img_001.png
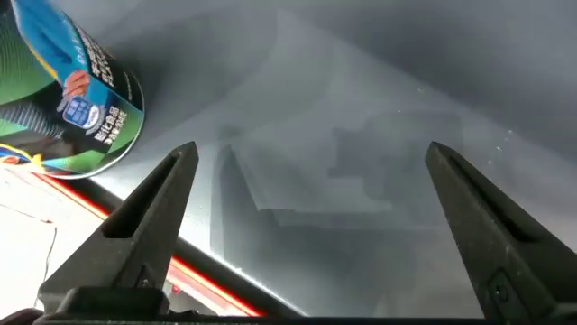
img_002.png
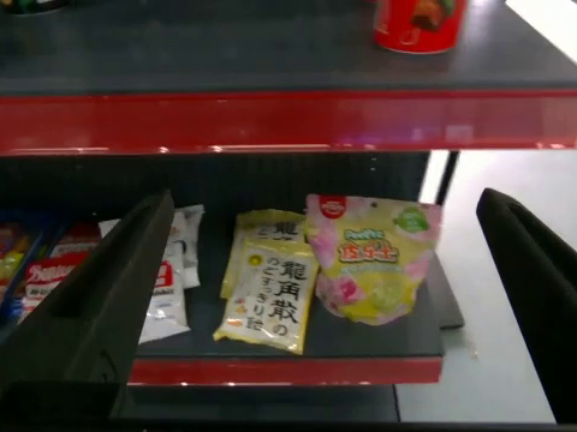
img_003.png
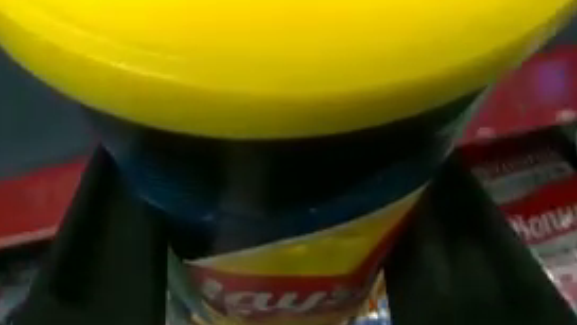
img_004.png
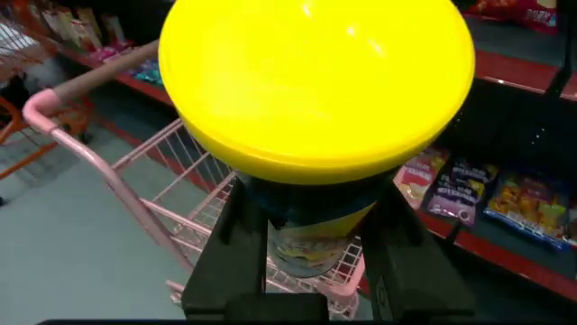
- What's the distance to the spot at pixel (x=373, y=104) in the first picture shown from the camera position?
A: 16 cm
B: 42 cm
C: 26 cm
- A
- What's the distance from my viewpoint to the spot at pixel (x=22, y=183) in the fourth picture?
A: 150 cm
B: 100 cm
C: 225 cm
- A
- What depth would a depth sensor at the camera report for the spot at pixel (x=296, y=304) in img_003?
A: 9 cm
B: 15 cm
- A
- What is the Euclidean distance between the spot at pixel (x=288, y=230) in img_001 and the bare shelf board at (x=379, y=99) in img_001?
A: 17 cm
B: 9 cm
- B
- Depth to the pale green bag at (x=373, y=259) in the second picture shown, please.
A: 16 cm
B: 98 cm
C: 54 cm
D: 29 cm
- C
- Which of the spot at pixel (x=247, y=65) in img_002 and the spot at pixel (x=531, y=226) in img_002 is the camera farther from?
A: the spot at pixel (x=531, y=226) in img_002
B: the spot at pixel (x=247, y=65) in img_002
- B
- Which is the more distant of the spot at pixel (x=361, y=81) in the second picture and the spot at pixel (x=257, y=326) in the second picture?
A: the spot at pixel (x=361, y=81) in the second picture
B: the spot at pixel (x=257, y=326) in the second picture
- B
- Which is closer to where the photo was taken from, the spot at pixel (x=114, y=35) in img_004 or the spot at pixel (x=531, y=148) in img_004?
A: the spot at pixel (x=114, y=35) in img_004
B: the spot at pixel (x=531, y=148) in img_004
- B
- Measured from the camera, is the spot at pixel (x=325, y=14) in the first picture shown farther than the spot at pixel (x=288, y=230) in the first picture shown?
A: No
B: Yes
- B
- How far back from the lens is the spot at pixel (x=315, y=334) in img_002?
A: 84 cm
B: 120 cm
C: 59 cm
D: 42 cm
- C
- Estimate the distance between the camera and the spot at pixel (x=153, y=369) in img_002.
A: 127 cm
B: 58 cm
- B
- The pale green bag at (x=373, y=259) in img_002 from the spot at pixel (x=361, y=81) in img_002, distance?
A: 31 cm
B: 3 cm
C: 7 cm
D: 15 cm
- A
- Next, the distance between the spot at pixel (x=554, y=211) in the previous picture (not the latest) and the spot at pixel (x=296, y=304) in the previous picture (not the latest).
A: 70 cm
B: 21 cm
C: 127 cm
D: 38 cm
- A
